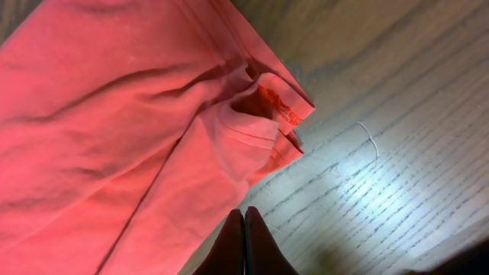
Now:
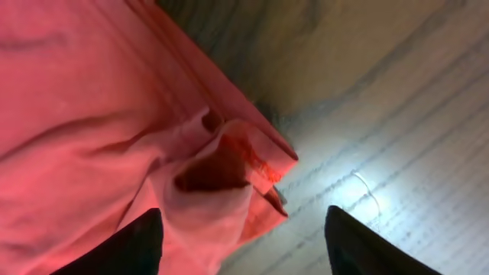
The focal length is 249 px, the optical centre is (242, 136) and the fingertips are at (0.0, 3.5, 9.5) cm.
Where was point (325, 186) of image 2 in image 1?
[335, 133]
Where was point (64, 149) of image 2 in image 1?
[132, 92]
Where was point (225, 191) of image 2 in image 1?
[262, 118]
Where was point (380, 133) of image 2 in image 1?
[381, 90]
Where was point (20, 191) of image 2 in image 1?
[94, 126]
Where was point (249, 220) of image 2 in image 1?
[272, 155]
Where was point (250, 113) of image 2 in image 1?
[279, 69]
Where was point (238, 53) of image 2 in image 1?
[274, 22]
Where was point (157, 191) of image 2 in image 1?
[206, 124]
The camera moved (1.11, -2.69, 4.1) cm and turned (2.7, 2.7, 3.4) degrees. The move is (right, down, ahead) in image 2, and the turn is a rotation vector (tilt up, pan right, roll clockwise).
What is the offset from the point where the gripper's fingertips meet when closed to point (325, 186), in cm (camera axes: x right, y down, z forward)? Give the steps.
Same point in image 1: (335, 133)
Lens distortion: small
Without the rotation = (335, 133) rotated by (-2.7, -2.7, -3.4) degrees = (322, 140)
Parallax in y = 140 - 186 = -46 px
Pixels from centre = 140 - 136 = 4 px
Depth = (focal length × move down - pixels from centre × move ahead) / parallax = (249 × (-2.69) - 4 × 4.1) / (-46) = (-669.81 - 16.4) / (-46) = -686.21 / (-46) = 14.9 cm
Right of the camera = (x - centre x) × depth / focal length = (325 - 242) × 14.9 / 249 = 5.0 cm
Down from the camera = (y - centre y) × depth / focal length = (186 - 136) × 14.9 / 249 = 3.0 cm
From the fingertips = (right, down, depth) - fingertips = (5.0, 3.0, 14.9) - (0.0, 3.5, 9.5) = (5.0, -0.5, 5.4) cm
Between the fingers? no
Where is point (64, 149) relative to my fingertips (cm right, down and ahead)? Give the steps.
Same point in image 1: (132, 92)
Lens distortion: small
Without the rotation = (132, 92) rotated by (-2.7, -2.7, -3.4) degrees = (116, 110)
Parallax in x = 116 - 64 = 52 px
Pixels from centre = 116 - 242 = -126 px
Depth = (focal length × move right - pixels from centre × move ahead) / parallax = (249 × 1.11 - (-126) × 4.1) / 52 = (276.39 - (-516.6)) / 52 = 792.99 / 52 = 15.2 cm
Right of the camera = (x - centre x) × depth / focal length = (64 - 242) × 15.2 / 249 = -10.9 cm
Down from the camera = (y - centre y) × depth / focal length = (149 - 136) × 15.2 / 249 = 0.8 cm
From the fingertips = (right, down, depth) - fingertips = (-10.9, 0.8, 15.2) - (0.0, 3.5, 9.5) = (-10.9, -2.7, 5.7) cm
Between the fingers? no
